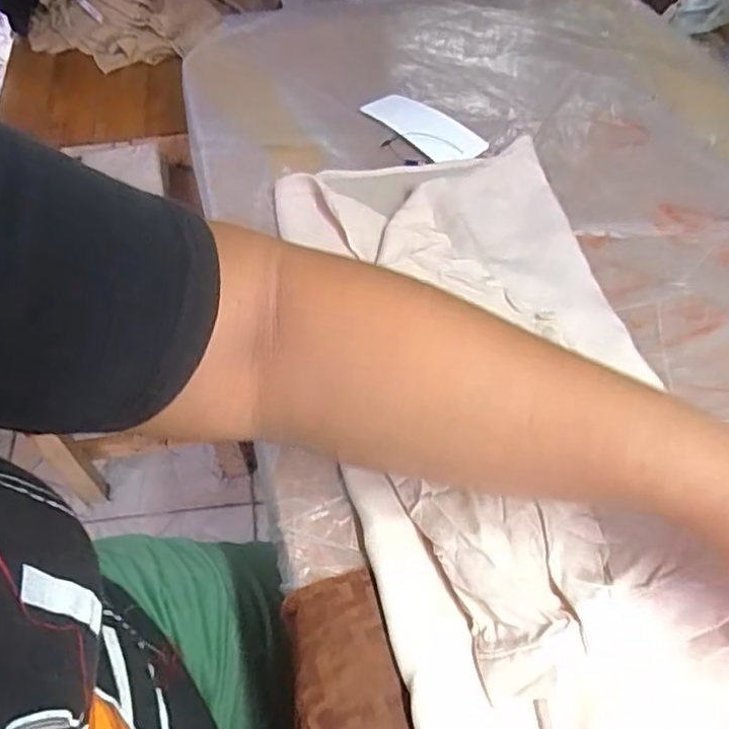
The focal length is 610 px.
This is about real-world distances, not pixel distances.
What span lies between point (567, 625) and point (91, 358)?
225 millimetres

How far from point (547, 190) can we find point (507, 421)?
32.1 cm

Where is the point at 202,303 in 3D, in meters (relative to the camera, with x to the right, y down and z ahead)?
(-0.057, -0.021, 0.211)

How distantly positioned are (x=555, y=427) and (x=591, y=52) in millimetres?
519

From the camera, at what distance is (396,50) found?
24.43 inches

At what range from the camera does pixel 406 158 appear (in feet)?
1.699

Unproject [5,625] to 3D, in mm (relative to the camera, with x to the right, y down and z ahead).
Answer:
(-99, 72, 162)

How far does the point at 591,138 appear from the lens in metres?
0.538

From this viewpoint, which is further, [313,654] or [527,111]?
[527,111]

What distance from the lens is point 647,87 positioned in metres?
0.561

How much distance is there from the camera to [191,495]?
1.011 meters

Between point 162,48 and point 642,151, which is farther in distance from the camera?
point 162,48

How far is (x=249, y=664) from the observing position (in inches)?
16.23

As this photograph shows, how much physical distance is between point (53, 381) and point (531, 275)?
34.3cm

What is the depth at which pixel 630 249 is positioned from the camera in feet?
1.509

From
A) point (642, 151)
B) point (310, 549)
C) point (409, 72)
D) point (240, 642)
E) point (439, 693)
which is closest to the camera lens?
point (439, 693)

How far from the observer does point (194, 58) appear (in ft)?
1.971

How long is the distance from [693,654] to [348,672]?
154mm

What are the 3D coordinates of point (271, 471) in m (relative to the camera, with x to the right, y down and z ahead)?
(-0.053, 0.061, 0.340)

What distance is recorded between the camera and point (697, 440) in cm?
21.8

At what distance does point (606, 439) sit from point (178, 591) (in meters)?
0.326

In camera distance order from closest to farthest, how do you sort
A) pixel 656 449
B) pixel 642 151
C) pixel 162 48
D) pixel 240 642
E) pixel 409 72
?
1. pixel 656 449
2. pixel 240 642
3. pixel 642 151
4. pixel 409 72
5. pixel 162 48
